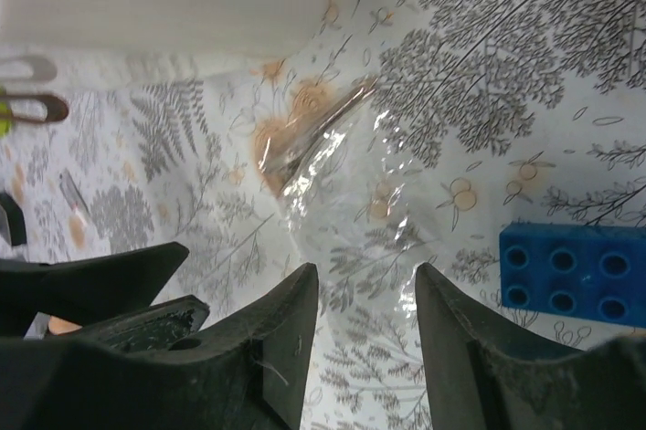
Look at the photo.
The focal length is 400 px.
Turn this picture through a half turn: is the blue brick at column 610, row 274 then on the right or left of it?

left

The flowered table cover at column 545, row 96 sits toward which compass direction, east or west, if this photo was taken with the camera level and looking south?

west

